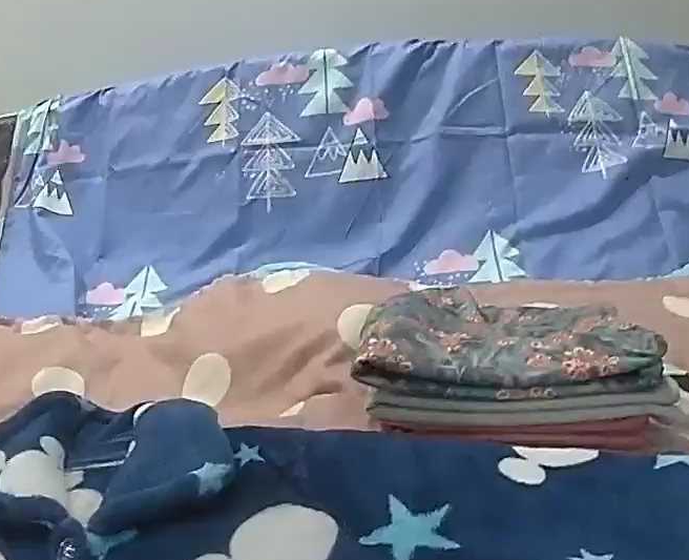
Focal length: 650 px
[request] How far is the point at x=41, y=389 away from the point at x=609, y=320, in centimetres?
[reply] 63.7 centimetres
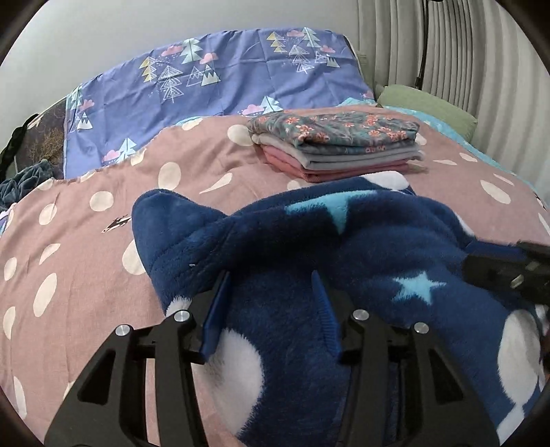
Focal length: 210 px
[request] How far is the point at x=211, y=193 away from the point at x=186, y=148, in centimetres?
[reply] 25.8 centimetres
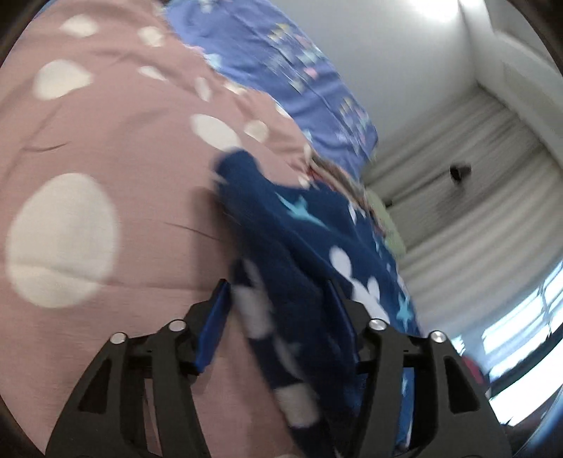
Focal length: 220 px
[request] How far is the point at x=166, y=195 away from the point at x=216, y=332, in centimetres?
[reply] 9.4 centimetres
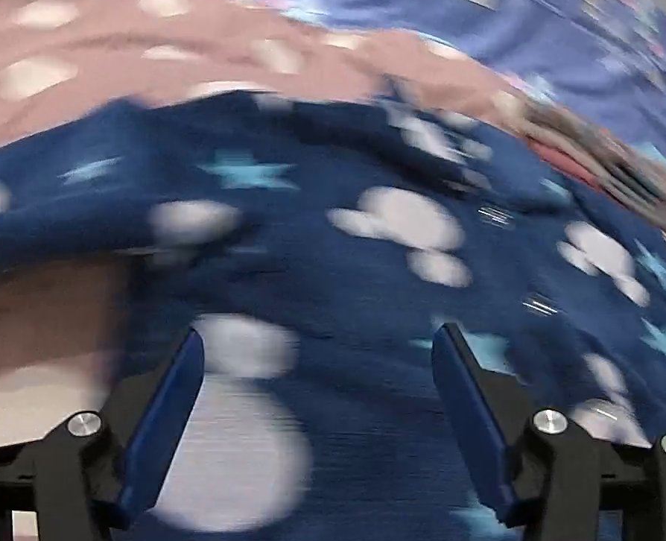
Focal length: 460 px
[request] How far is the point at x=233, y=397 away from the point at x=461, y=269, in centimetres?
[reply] 18.0 centimetres
